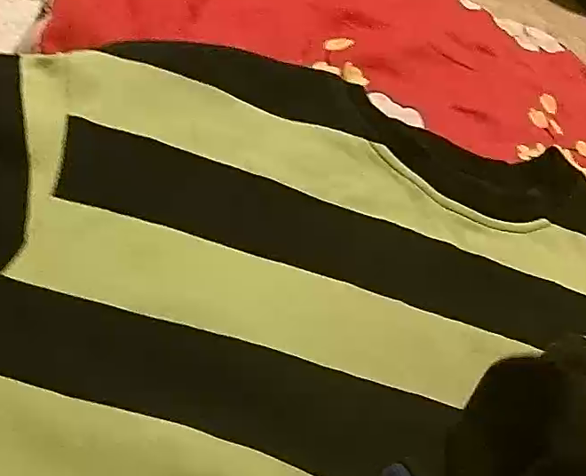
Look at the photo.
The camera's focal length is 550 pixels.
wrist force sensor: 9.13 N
(1) From the camera's point of view, is the surface at (144,45) more than 57 centimetres away? Write 1 for yes and 0 for no.
Solution: 0
(2) Does the camera see the surface at (533,53) from a shorter distance than the small green-and-black striped sweater at (164,277)? Write 1 for yes and 0 for no.
Solution: 0
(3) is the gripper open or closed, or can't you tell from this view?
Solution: can't tell from this view
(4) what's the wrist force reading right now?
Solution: 9.13 N
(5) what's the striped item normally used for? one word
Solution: wearing
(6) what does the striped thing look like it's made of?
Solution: It looks like soft knitted fabric.
